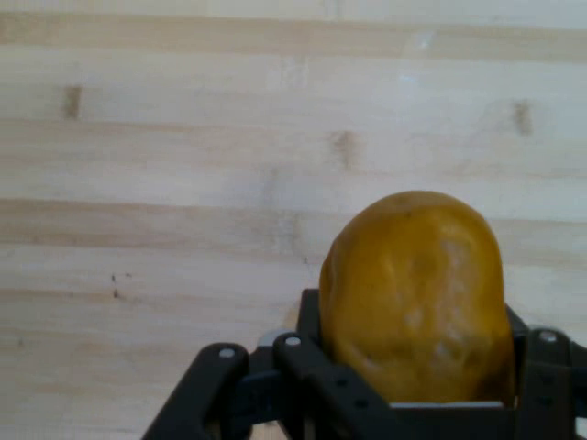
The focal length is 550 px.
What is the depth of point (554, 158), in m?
0.30
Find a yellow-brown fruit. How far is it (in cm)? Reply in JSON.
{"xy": [413, 306], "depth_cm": 13.7}
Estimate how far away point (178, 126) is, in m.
0.31
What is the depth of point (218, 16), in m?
0.33
